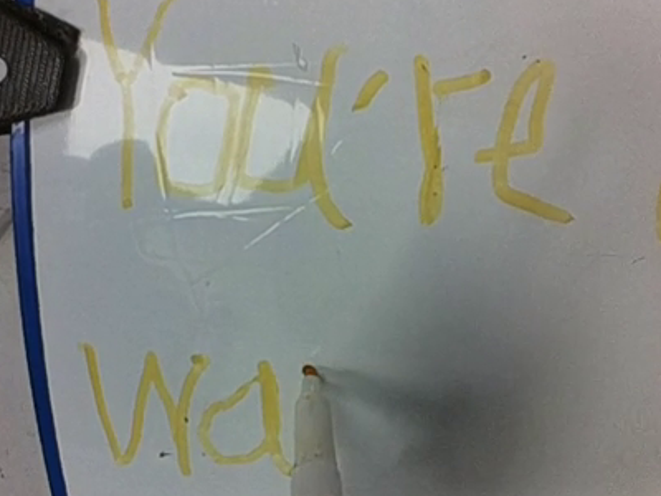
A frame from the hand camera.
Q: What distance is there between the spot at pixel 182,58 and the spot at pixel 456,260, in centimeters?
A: About 7.7 cm
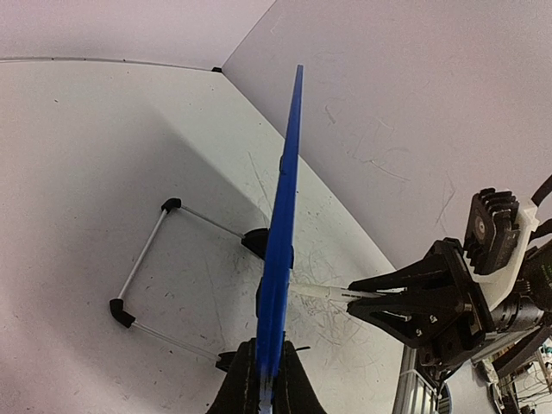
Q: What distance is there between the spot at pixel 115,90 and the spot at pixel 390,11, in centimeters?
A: About 57.3 cm
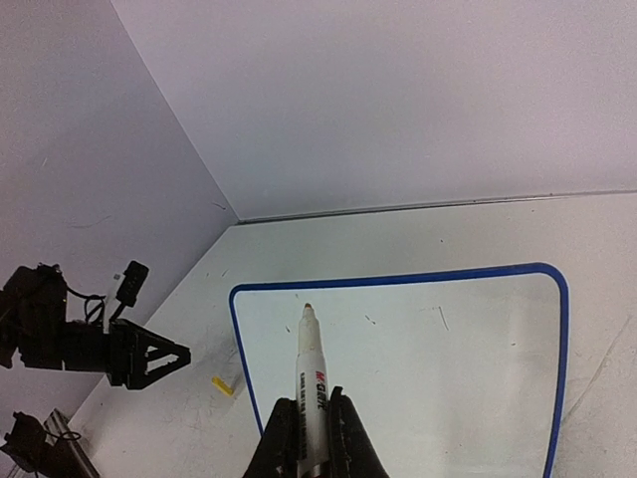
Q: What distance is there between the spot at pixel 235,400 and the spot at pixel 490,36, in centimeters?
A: About 67.3 cm
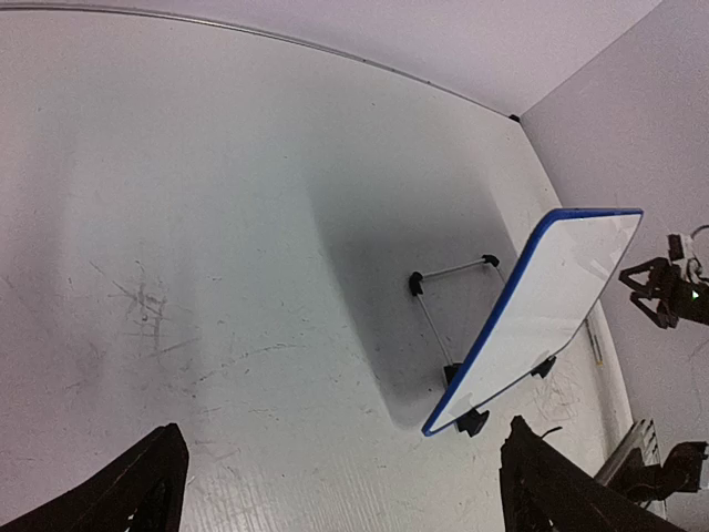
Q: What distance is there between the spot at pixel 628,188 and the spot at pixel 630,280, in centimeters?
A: About 26.3 cm
